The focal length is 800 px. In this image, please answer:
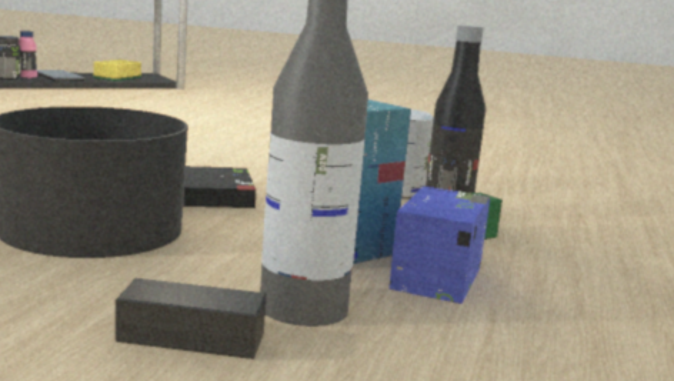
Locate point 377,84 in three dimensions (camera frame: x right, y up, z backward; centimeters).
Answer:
(11.5, 30.1, -231.0)

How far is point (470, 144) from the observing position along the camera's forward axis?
0.957m

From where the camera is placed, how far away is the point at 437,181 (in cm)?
97.3

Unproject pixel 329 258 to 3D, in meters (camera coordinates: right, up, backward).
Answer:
(-0.006, -0.054, -0.639)

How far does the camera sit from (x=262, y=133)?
4.749ft

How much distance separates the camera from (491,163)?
4.430 feet

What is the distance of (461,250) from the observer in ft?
2.350

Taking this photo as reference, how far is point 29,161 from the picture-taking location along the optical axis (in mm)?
727

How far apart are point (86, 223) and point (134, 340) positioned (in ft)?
0.643

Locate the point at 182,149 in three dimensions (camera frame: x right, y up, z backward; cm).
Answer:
(-15.7, 4.2, -80.5)

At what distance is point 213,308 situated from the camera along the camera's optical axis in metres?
0.576

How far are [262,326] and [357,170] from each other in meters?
0.143

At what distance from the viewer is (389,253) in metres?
0.835

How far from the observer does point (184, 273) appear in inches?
29.04

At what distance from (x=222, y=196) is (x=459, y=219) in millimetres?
341
